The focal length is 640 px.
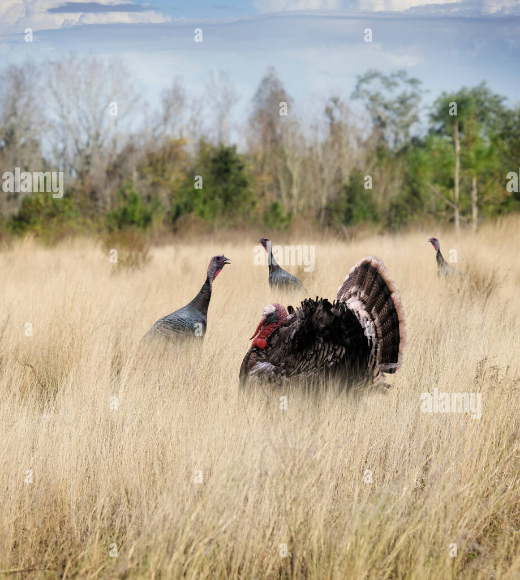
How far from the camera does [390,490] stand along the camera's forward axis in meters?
3.48

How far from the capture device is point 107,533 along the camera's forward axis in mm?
3207

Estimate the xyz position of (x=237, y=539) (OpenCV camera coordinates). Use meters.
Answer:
(-0.10, 1.13, 2.94)

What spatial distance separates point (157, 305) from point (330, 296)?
90.4 inches

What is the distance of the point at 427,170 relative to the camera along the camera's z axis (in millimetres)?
24380

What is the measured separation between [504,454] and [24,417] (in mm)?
3161

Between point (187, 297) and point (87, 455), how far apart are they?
5145 mm

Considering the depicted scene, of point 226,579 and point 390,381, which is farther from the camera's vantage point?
point 390,381

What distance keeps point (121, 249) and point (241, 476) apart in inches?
419

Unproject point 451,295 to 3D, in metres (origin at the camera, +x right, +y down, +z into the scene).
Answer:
(2.53, 0.07, 8.40)

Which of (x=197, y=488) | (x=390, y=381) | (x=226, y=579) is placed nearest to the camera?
(x=226, y=579)

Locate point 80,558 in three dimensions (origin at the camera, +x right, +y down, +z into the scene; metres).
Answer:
(-0.83, 1.25, 3.03)

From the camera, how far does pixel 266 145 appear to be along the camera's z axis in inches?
1797

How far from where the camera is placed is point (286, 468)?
10.9 feet

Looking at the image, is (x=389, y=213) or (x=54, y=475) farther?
(x=389, y=213)

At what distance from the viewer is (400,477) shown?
366 cm

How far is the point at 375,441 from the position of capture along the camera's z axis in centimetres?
396

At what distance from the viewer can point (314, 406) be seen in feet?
14.2

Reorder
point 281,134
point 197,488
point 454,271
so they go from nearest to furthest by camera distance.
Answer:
point 197,488
point 454,271
point 281,134

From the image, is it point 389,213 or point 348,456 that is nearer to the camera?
point 348,456

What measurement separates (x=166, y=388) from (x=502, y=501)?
255 centimetres

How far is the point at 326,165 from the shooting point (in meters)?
38.9

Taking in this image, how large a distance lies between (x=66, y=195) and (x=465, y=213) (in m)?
14.9
